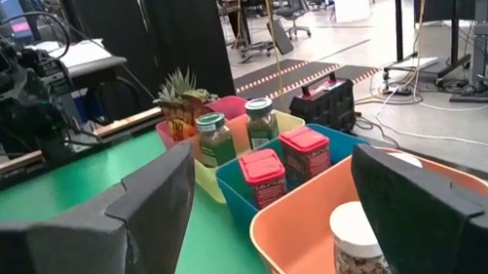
Question: What's the offset between my fingertips and the orange bin at (x=290, y=227), per axis of my own frame? I need it in centimetres. Answer in a sentence.
Answer: It needs 3.5cm to the right, 18.5cm down and 16.7cm forward.

Question: Forward distance along the tool axis, fingertips to the jar at (x=262, y=124)? I need it in centimetres. Tell me briefly.
Answer: Roughly 36.0cm ahead of the tips.

Question: Could you tell me how far to the left or right the blue bin at (x=344, y=143) is from the fingers? I need it in centimetres. Tell me briefly.
Answer: Roughly 13.0cm to the right for the blue bin at (x=344, y=143).

Question: How far ahead of the fingertips, along the gripper's axis, is the blue bin at (x=344, y=143)? I need it in centimetres. Tell me briefly.
Answer: About 31.2cm.

